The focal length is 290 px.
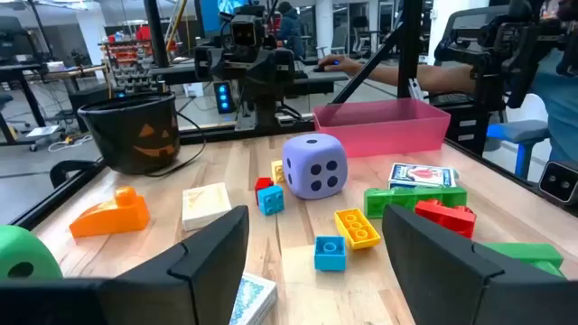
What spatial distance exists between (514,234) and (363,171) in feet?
0.77

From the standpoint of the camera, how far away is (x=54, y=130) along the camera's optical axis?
3463 mm

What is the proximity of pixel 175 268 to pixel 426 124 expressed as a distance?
0.56 metres

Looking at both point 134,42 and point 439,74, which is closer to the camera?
point 439,74

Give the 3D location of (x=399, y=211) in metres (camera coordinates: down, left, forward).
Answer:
(0.016, -0.036, 0.098)

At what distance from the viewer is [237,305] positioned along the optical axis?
9.85 inches

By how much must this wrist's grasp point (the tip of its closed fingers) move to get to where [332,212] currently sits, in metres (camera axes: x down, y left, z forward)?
(0.046, -0.046, 0.292)

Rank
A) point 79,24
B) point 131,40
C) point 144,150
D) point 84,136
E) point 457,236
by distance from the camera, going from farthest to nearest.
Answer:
point 131,40 → point 79,24 → point 84,136 → point 144,150 → point 457,236

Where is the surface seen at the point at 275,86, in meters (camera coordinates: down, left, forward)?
(-0.186, 0.037, 0.687)

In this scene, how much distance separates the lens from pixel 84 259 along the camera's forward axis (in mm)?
351

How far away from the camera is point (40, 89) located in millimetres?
3808

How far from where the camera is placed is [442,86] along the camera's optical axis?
0.84 meters

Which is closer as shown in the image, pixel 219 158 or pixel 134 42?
pixel 219 158

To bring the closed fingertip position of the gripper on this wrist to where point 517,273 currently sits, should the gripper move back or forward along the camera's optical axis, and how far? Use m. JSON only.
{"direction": "back", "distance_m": 0.050}

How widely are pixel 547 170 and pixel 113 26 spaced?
18.450 ft

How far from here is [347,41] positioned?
493.8 cm

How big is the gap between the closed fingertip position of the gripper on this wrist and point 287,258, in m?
0.23

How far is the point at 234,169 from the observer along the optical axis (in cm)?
56.4

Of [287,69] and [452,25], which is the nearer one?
[287,69]

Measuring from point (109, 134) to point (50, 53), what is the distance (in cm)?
465.5

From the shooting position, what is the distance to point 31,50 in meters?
3.40

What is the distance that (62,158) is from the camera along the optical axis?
10.003ft

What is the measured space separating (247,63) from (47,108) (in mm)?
4592

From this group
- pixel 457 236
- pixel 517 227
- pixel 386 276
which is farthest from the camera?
pixel 517 227

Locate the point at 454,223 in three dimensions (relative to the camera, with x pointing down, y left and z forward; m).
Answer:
(0.065, -0.181, 0.323)

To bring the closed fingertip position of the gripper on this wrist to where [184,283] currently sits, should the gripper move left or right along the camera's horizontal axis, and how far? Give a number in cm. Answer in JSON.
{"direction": "left", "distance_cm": 3.1}

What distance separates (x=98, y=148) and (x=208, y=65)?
0.26m
